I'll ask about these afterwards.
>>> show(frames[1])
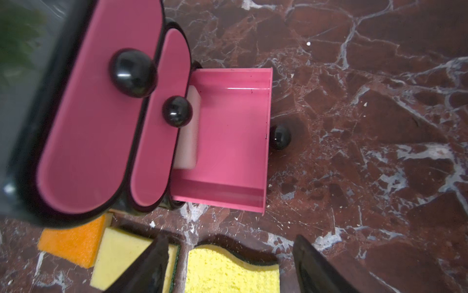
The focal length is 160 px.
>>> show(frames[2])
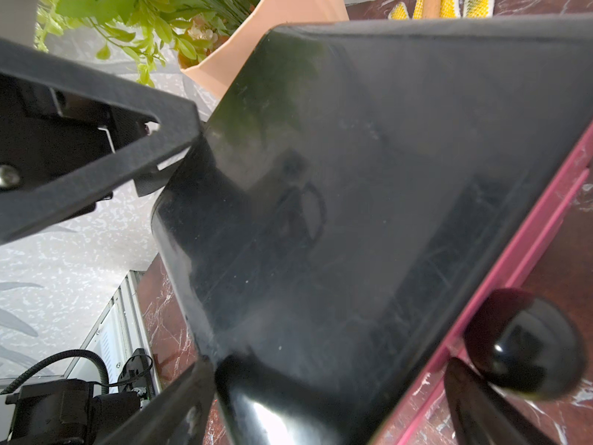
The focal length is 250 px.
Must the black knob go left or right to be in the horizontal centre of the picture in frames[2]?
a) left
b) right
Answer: a
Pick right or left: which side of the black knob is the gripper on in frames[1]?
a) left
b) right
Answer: b
